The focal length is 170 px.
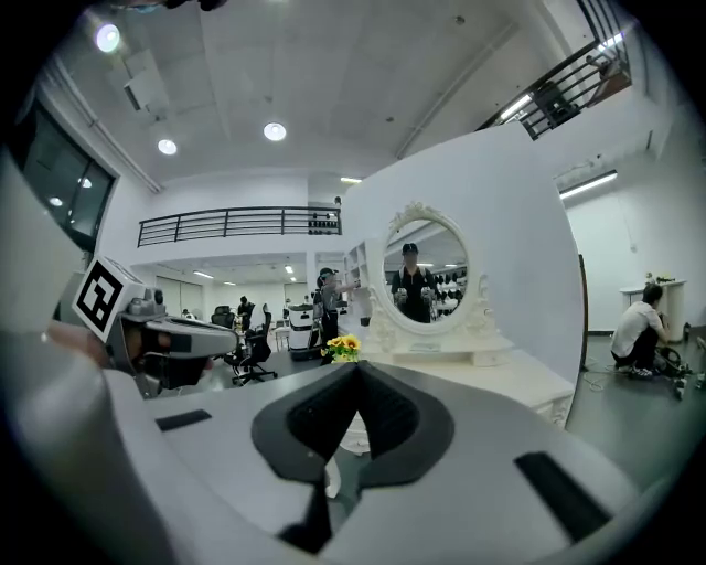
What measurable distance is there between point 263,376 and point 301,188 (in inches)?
181.89

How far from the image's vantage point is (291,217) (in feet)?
13.24

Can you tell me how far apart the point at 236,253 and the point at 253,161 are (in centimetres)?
272.2

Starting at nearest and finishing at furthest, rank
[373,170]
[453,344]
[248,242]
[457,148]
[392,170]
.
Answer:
1. [453,344]
2. [457,148]
3. [392,170]
4. [248,242]
5. [373,170]

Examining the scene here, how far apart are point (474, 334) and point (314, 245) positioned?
3.84 metres

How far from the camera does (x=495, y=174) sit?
2.417 feet

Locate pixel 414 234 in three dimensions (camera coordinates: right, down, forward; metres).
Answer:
(0.337, -0.266, 0.915)

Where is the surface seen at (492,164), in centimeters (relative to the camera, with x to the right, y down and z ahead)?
(85.8, -72.6, 74.4)

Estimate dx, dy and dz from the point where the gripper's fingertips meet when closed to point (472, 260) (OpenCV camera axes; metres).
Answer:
(0.581, -0.150, 0.614)

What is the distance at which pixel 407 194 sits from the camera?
1.59m

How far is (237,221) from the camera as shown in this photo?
3.67 m

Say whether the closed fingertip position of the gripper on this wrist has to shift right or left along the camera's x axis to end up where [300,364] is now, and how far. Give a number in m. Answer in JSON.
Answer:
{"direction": "left", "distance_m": 0.950}

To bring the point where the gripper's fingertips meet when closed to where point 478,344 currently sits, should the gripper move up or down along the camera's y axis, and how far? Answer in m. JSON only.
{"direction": "down", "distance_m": 0.233}

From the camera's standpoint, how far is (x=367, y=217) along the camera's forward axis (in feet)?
7.97

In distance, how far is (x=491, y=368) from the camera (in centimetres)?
53.6

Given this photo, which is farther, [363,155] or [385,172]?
[363,155]

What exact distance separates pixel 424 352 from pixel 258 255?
417.5 centimetres

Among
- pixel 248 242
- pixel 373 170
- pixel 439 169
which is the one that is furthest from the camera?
pixel 373 170

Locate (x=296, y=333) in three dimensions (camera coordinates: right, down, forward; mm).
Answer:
(-1122, 1003, 2972)

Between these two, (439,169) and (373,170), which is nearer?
(439,169)

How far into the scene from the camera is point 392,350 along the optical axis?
2.514 ft

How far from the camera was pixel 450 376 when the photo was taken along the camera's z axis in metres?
0.56

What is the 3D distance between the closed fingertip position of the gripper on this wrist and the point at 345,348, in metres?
0.74

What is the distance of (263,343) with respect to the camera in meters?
2.15

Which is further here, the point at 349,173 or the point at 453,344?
the point at 349,173

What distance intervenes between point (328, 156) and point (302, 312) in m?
4.48

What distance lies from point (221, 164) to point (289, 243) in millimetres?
3332
